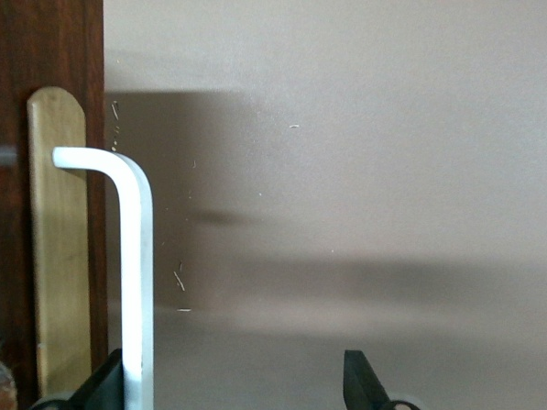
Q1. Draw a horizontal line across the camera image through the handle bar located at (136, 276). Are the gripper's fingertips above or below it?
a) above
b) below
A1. b) below

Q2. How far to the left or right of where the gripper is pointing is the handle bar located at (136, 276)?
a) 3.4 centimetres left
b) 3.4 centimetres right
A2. a) 3.4 centimetres left

